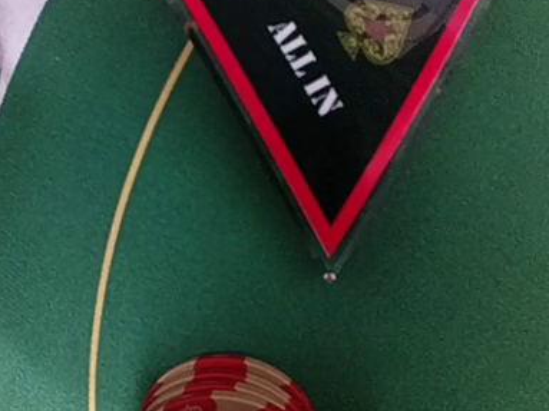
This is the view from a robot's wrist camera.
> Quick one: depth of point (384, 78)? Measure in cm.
8.3 cm
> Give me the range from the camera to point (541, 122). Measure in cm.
9.1 cm
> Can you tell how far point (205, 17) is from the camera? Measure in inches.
3.3 in
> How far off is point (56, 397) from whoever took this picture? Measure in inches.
4.1 in
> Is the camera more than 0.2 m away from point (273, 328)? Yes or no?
no
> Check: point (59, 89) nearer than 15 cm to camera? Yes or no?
yes
